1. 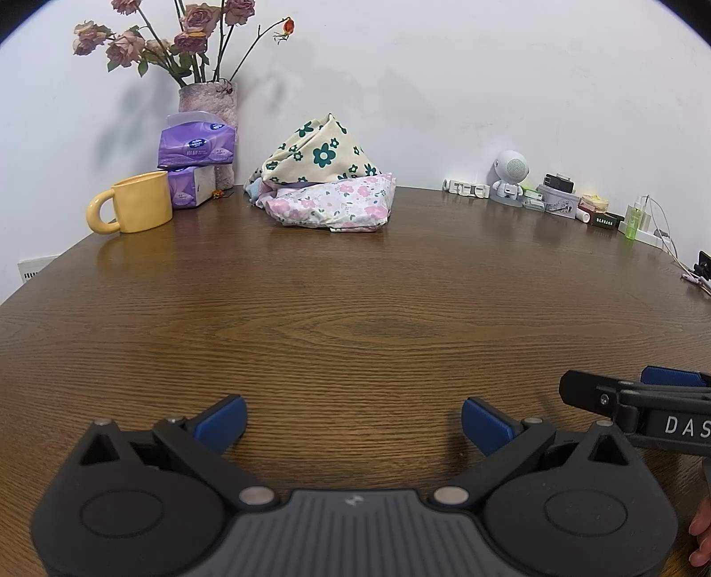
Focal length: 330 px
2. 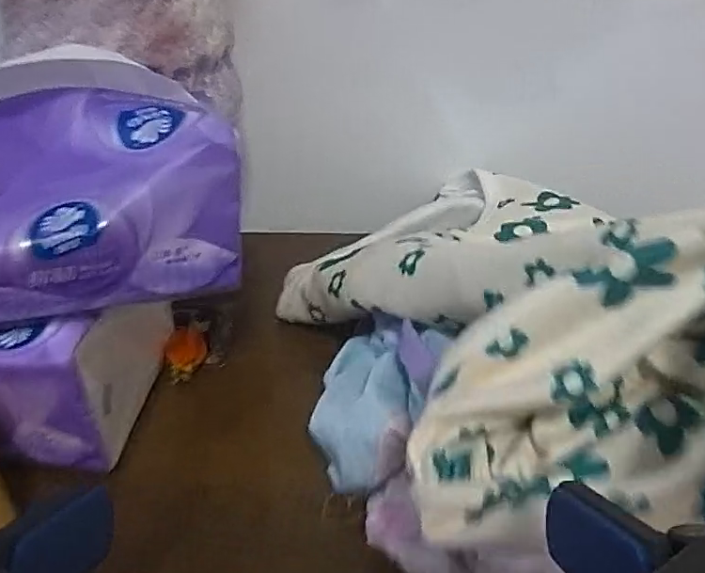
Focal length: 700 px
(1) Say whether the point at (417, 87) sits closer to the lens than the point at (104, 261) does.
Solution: no
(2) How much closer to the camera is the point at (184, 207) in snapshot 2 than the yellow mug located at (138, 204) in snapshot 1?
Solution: 12.4 cm
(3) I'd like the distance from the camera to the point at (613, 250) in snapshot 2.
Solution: ~19.2 cm
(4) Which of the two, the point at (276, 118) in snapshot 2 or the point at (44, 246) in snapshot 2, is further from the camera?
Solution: the point at (276, 118) in snapshot 2
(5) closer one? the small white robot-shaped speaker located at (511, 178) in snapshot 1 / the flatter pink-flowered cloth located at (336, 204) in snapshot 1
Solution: the flatter pink-flowered cloth
